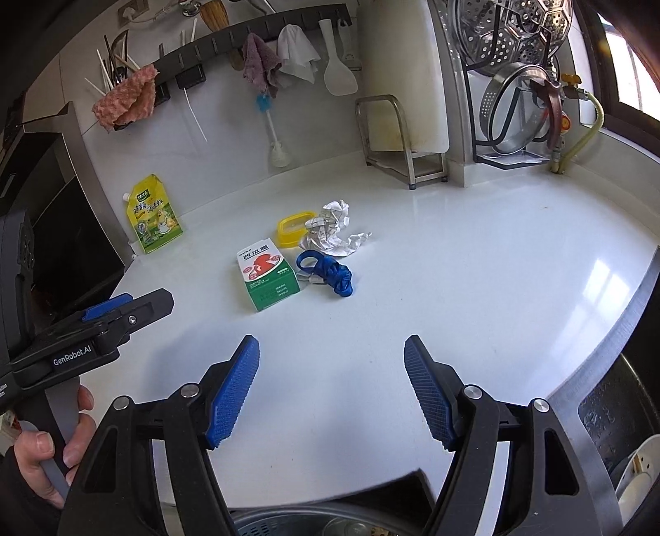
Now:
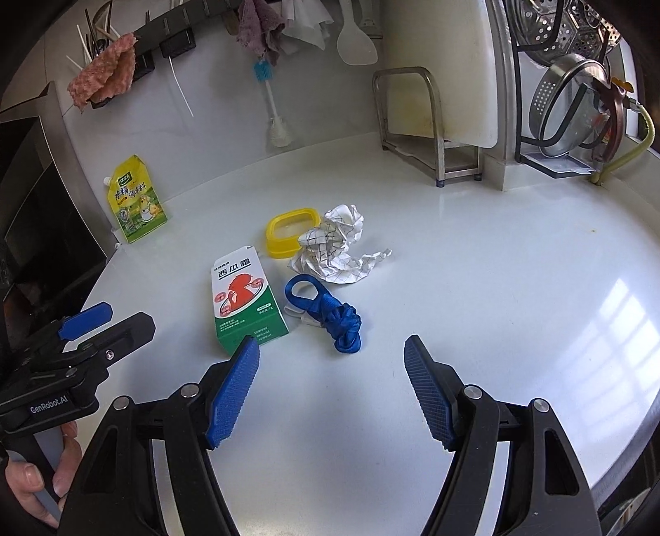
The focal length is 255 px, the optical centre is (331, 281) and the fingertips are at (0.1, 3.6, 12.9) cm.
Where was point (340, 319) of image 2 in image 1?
[337, 271]
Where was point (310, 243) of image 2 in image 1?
[313, 225]
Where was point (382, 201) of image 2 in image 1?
[367, 204]
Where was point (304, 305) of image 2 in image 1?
[310, 269]
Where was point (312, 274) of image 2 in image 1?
[315, 249]
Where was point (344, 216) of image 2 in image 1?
[335, 208]
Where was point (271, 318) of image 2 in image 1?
[288, 277]
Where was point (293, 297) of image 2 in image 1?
[302, 267]
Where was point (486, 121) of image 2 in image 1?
[439, 131]
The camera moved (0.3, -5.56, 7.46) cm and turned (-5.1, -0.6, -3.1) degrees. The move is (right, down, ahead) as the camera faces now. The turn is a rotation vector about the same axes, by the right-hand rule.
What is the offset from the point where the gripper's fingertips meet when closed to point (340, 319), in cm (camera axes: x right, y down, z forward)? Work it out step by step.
In image 1: (337, 271)
Lens distortion: small
Without the rotation = (337, 271) rotated by (5.1, 0.6, 3.1) degrees = (341, 249)
Shift in y = 249 - 319 = -70 px
Pixels from centre = 249 - 281 = -32 px
Depth = (focal length * move down - pixels from centre * move ahead) / shift = (255 * (-5.56) - (-32) * 7.46) / (-70) = (-1417.8 - (-238.72)) / (-70) = -1179.08 / (-70) = 16.8 cm
Right of the camera = (x - centre x) * depth / focal length = (340 - 331) * 16.8 / 255 = 0.6 cm
Down from the camera = (y - centre y) * depth / focal length = (319 - 281) * 16.8 / 255 = 2.5 cm
Offset = (right, down, depth) - fingertips = (0.6, 2.5, 16.8) - (0.1, 3.6, 12.9) = (0.5, -1.1, 3.9) cm
Between the fingers? no
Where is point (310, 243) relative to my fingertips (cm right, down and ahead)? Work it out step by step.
In image 1: (313, 225)
Lens distortion: small
Without the rotation = (313, 225) rotated by (5.1, 0.6, 3.1) degrees = (319, 200)
Shift in y = 200 - 243 = -43 px
Pixels from centre = 200 - 281 = -81 px
Depth = (focal length * move down - pixels from centre * move ahead) / shift = (255 * (-5.56) - (-81) * 7.46) / (-43) = (-1417.8 - (-604.26)) / (-43) = -813.54 / (-43) = 18.9 cm
Right of the camera = (x - centre x) * depth / focal length = (310 - 331) * 18.9 / 255 = -1.6 cm
Down from the camera = (y - centre y) * depth / focal length = (243 - 281) * 18.9 / 255 = -2.8 cm
Offset = (right, down, depth) - fingertips = (-1.6, -2.8, 18.9) - (0.1, 3.6, 12.9) = (-1.7, -6.4, 6.0) cm
Between the fingers? no
